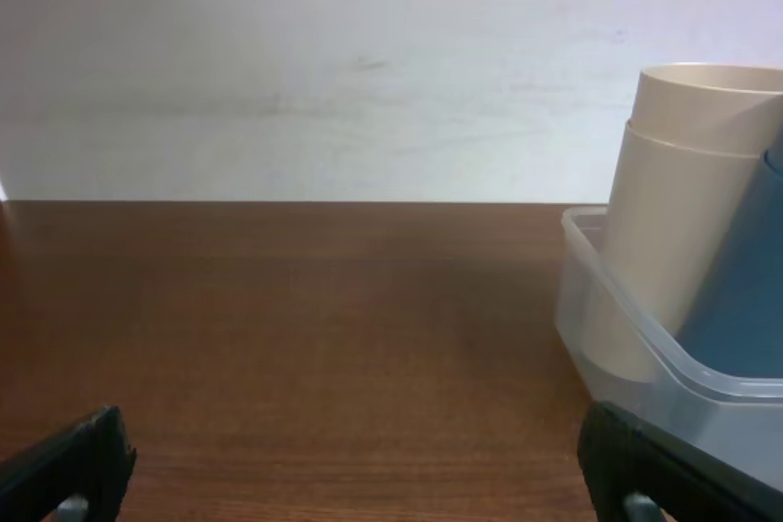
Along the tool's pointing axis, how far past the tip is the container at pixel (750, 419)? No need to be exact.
Something like 0.09 m.
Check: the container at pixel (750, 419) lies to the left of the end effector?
No
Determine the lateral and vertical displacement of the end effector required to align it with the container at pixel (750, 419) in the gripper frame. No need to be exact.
It's 0.18 m to the right and 0.09 m down.
